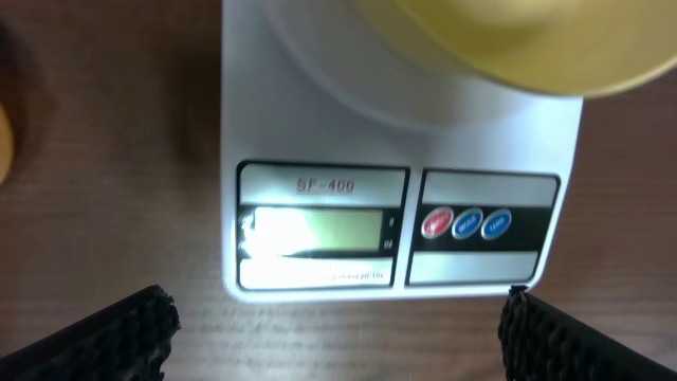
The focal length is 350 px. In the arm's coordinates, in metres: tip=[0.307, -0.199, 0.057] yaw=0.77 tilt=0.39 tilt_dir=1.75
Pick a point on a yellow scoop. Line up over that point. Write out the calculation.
Yellow scoop: pixel (555, 47)
Spot straight below the gripper: (313, 255)
Error right in the image ≈ 0.075 m
Error up in the image ≈ 0.078 m
Image right, in the arm's axes = (cos(yaw), sin(yaw)) = (cos(0.77), sin(0.77)) = (0.718, 0.696)
Image up, in the arm's axes = (-sin(yaw), cos(yaw)) = (-0.696, 0.718)
Move = error right * image right + error up * image up = 0.075 * (0.718, 0.696) + 0.078 * (-0.696, 0.718) = (0.000, 0.108) m
New position = tip + move = (0.307, -0.199) + (0.000, 0.108) = (0.307, -0.091) m
Length of the move = sqrt(0.000^2 + 0.108^2) = 0.108 m
Lined up before the move (within 0.02 m)? 0.108 >= 0.02, so no
